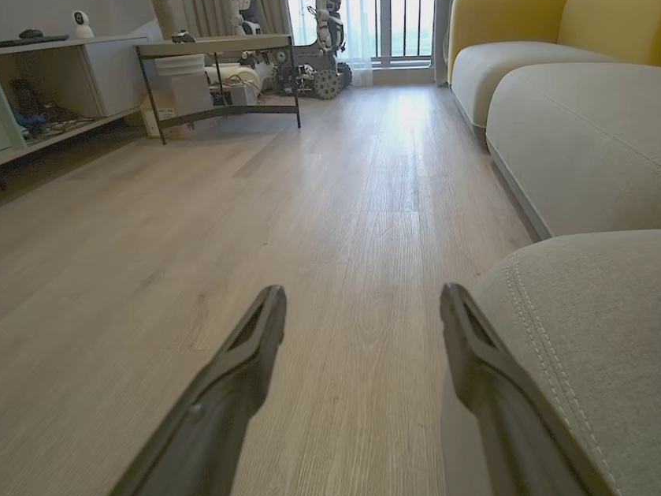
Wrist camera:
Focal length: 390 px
Input: Work out how far the seat near (605, 329) is from the camera's viewpoint. Use metres. Leave out the unit.
Output: 0.23
Input: Out of the table near (224, 48) and the yellow-backed sofa near (644, 14), which is closer in?
Output: yellow-backed sofa
Input: How far away does the spot at pixel (339, 78) sit from the point where this was shot? Use metres. Leave out the unit.
Output: 3.13
